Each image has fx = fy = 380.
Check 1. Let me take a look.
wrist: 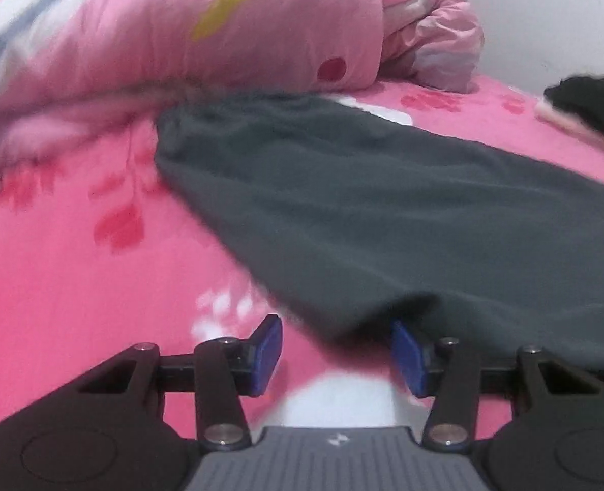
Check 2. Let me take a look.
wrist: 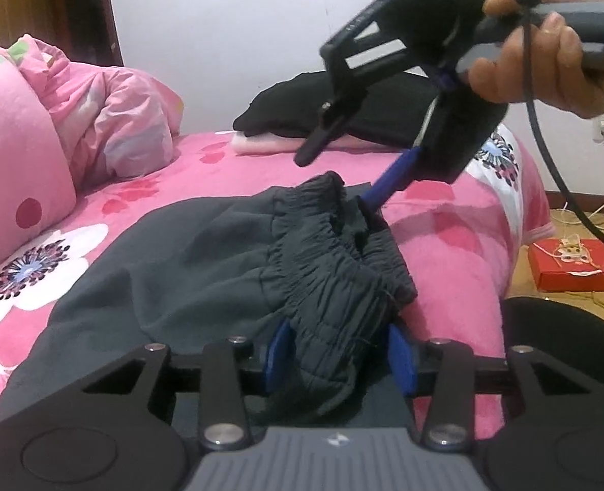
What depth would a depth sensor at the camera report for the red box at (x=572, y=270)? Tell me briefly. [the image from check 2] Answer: Roughly 0.73 m from the viewpoint.
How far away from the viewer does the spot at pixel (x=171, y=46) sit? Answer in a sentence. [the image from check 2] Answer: That's 1.51 m.
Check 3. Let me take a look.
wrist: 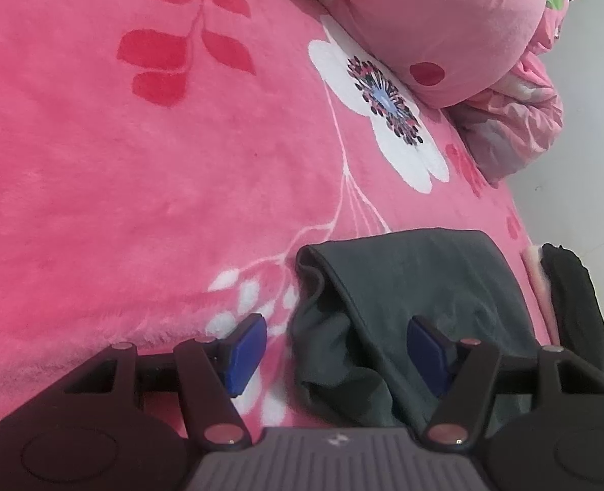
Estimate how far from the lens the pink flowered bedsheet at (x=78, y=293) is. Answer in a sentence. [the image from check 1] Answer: Its depth is about 0.24 m.
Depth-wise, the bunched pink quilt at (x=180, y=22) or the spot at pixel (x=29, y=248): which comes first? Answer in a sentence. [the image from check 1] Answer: The nearer one is the spot at pixel (x=29, y=248).
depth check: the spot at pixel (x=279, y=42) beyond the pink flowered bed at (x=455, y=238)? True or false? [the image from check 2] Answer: true
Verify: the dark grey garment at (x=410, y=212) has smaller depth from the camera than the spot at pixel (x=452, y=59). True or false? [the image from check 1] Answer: true
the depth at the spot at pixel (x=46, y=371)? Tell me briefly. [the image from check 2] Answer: Maybe 0.20 m.
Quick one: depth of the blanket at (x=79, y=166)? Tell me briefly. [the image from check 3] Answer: Depth: 0.13 m.
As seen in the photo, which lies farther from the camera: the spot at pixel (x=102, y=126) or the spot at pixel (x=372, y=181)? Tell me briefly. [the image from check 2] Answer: The spot at pixel (x=102, y=126), by depth.
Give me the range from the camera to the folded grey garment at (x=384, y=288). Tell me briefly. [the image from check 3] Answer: 0.20 m.
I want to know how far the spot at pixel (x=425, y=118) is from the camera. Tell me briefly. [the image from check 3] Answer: 0.50 m, roughly.
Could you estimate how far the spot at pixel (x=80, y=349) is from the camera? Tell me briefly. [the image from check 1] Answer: Estimated at 0.19 m.
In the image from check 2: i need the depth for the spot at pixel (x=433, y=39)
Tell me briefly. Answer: Maybe 0.19 m.
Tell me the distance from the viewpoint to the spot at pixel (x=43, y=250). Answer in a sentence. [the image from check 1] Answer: It's roughly 0.28 m from the lens.
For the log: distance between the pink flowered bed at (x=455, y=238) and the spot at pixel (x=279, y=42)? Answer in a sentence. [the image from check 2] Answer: They're about 1.32 m apart.
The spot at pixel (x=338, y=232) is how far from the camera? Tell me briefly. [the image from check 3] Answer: Somewhere near 0.22 m.
